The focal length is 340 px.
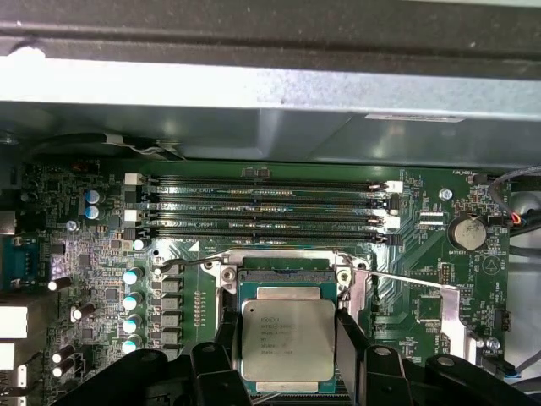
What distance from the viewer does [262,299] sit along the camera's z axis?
153 mm

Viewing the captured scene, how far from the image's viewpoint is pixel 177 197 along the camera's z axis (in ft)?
0.67

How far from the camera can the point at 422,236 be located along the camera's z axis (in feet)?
0.69

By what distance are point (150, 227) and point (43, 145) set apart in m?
0.07

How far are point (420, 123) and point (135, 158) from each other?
161mm

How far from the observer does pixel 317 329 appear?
15.1 centimetres

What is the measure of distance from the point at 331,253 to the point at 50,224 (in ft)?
0.57

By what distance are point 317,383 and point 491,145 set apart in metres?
0.13

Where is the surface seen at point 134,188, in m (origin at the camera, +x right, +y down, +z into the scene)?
(-0.075, -0.012, 0.188)

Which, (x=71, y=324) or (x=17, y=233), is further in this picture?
(x=71, y=324)

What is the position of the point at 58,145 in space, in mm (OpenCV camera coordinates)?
(-93, -28, 146)

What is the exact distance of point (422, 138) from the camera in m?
0.13

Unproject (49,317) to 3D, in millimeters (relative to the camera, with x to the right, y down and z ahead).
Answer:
(-131, 64, 197)

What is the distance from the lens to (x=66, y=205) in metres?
0.20

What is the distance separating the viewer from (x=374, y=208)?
0.20 meters

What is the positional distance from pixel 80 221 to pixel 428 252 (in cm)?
21.7

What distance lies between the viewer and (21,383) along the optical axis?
0.620 feet

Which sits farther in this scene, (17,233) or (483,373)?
(17,233)

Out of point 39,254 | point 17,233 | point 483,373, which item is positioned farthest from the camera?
point 39,254

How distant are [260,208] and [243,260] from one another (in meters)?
0.03

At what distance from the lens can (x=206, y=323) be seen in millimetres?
207

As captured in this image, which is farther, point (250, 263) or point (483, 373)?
point (250, 263)

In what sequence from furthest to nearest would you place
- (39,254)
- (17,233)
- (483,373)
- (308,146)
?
(39,254) → (17,233) → (308,146) → (483,373)
